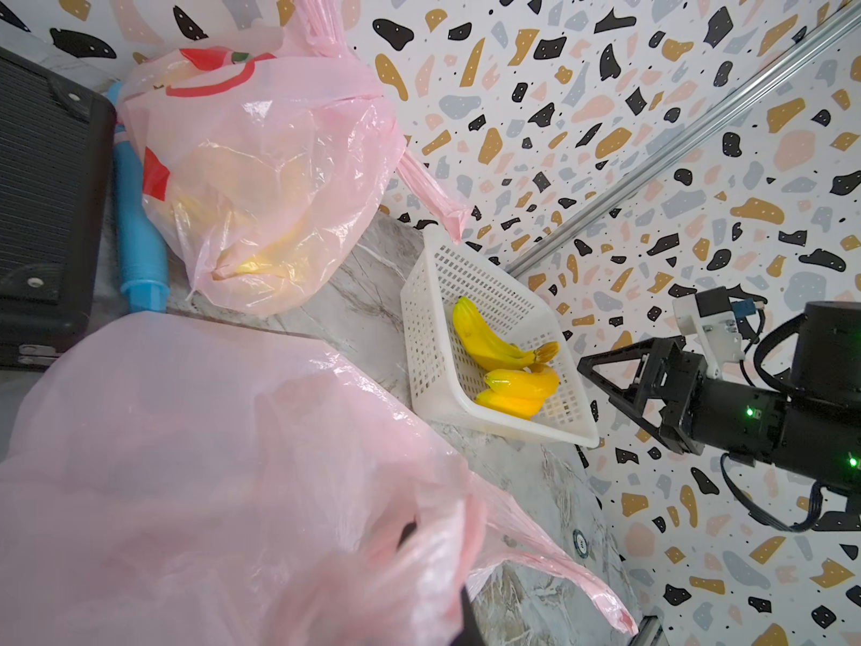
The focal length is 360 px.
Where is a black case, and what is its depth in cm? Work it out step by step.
Pixel: (16, 131)
Endpoints: (16, 55), (16, 367)
Apparent span = 367 - 55 = 312 px
Actual span ~ 20.5 cm
Depth = focal length * actual span / apparent span = 360 * 20.5 / 312 = 23.7 cm
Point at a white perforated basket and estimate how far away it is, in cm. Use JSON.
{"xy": [453, 272], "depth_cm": 55.8}
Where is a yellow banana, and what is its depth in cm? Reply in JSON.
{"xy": [536, 384], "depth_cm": 51.2}
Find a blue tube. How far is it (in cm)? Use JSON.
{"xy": [141, 245], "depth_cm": 27.9}
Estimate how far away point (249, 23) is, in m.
0.380
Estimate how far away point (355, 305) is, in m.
0.471
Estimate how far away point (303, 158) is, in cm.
29.4
